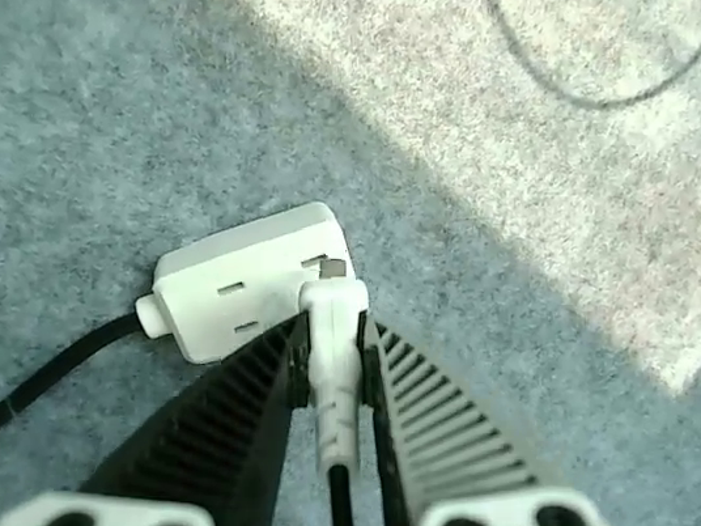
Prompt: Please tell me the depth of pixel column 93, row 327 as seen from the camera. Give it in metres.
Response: 0.160 metres

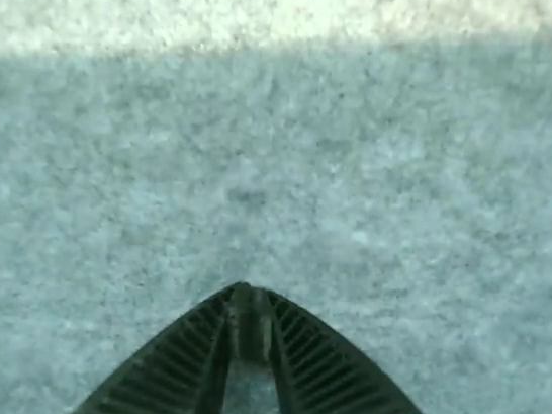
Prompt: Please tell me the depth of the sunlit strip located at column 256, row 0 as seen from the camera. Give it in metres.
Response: 0.114 metres

